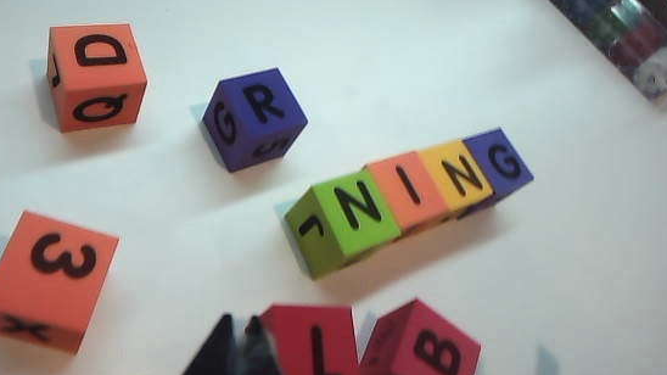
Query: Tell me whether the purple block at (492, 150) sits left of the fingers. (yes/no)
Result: no
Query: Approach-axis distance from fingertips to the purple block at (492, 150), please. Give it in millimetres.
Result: 321mm
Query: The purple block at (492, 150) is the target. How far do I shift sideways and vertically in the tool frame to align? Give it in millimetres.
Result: 170mm right, 165mm down
